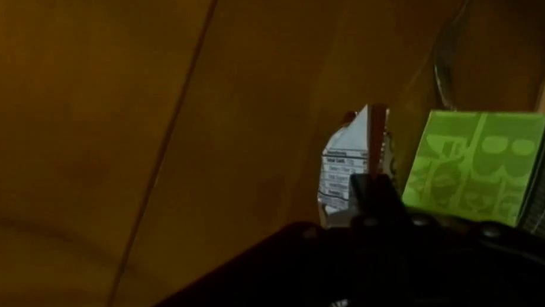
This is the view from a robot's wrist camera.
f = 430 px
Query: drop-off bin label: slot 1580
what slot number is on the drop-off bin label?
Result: The drop-off bin label says slot 1580.
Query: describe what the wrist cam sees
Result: A dim view of a brown, wood-like surface with a dark seam running down the left side. On the right there's a small crumpled packet with printed text, next to a green item with big lettering. The dark gripper comes in from the bottom edge and overlaps the packet.
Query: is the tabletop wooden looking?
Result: Yes, it's a brown surface that looks like wood.
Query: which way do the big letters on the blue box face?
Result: The item with big letters is green, not blue, and its lettering looks tilted and upside down from this view.
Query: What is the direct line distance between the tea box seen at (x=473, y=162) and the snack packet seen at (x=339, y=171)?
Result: Around 12.7 centimeters.
